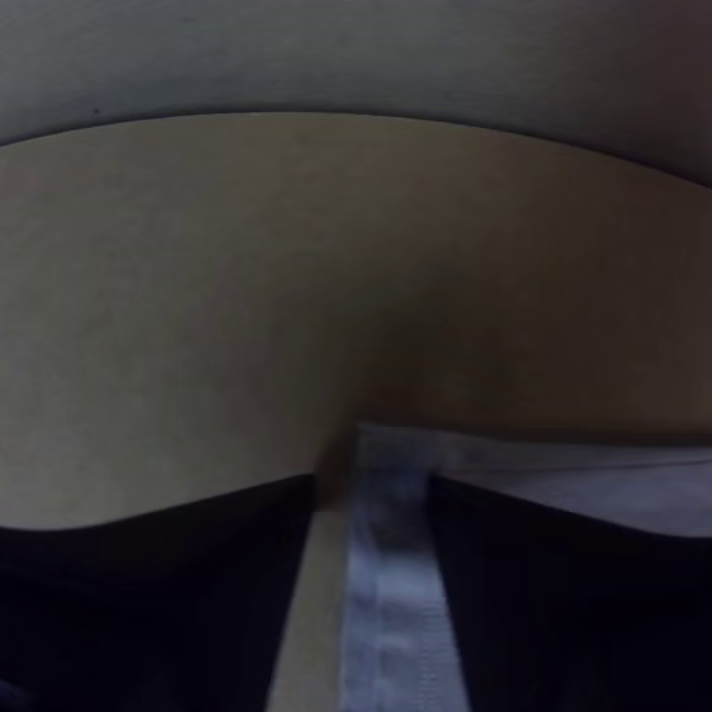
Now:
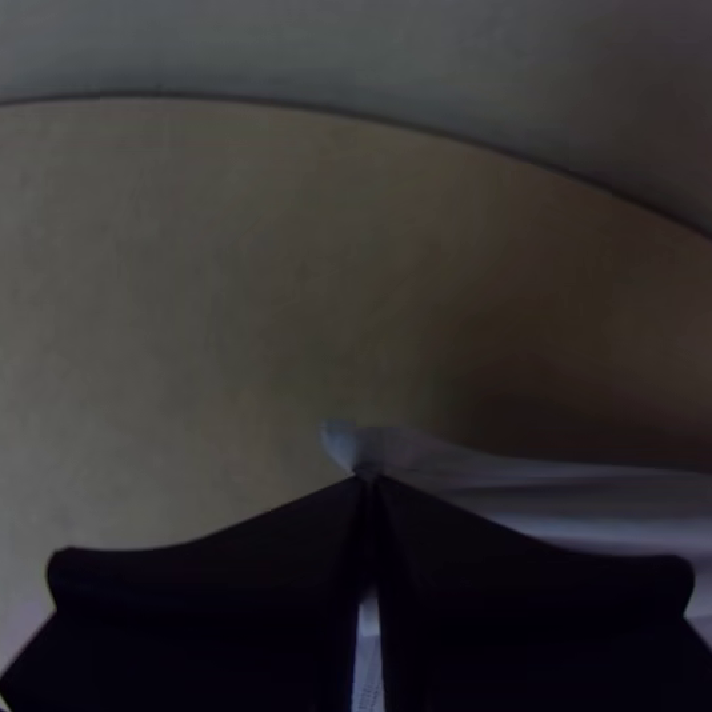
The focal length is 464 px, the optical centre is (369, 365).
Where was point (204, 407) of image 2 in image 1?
[160, 507]
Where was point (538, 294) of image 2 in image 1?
[579, 305]
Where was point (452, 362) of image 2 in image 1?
[474, 417]
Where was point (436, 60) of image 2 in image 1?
[404, 12]
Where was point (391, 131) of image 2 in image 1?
[365, 114]
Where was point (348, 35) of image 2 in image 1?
out of view
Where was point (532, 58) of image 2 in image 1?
out of view
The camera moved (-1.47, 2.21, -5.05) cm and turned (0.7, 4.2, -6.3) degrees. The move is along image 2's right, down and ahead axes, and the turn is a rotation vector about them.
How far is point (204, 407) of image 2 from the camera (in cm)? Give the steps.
Match in image 1: (160, 507)
Lens distortion: too large to triangulate
Estimated depth ≈ 17.6 cm
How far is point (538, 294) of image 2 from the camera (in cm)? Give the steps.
Match in image 1: (579, 305)
Lens distortion: too large to triangulate
Estimated depth ≈ 20.9 cm
